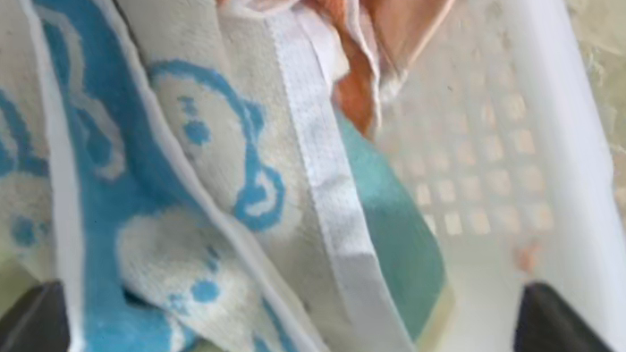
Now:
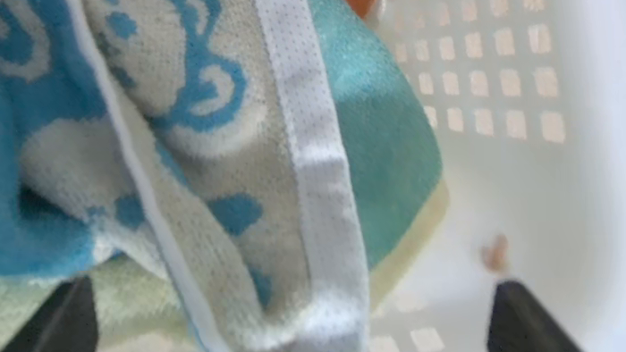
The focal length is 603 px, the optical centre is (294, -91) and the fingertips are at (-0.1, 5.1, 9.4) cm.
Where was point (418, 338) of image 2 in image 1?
out of view
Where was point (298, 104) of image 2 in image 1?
[331, 206]
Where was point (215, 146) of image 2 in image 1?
[264, 244]
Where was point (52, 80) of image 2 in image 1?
[127, 181]
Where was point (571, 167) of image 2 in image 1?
[560, 250]
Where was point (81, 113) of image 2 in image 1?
[156, 210]
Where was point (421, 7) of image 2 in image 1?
[414, 125]
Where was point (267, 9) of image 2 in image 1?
[302, 123]
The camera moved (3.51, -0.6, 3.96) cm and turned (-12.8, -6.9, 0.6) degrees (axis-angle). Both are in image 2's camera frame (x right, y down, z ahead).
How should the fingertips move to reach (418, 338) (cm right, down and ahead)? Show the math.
Same point in image 1: out of view, so can't triangulate
Estimated depth: about 13.6 cm
Right of the camera: about 2.8 cm
Down from the camera: about 9.1 cm
Offset = (right, down, depth) - fingertips = (2.8, 9.1, 13.6) - (-0.1, 5.1, 9.4) = (2.9, 4.0, 4.2) cm
Is that point where the fingertips would close? no
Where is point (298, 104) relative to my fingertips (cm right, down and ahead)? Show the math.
Same point in image 1: (331, 206)
Lens distortion: small
Without the rotation = (331, 206) rotated by (12.8, 6.9, -0.6) degrees = (401, 55)
Shift in x = 401 - 298 = 103 px
Pixels from centre = 401 - 294 = 107 px
Depth = (focal length * move right - pixels from centre * move ahead) / shift = (603 * 3.51 - 107 * 3.96) / 103 = (2116.53 - 423.72) / 103 = 1692.81 / 103 = 16.4 cm
Right of the camera: about 0.1 cm
Down from the camera: about 5.0 cm
Offset = (right, down, depth) - fingertips = (0.1, 5.0, 16.4) - (-0.1, 5.1, 9.4) = (0.2, -0.1, 7.0) cm
Is that point where the fingertips would close? no
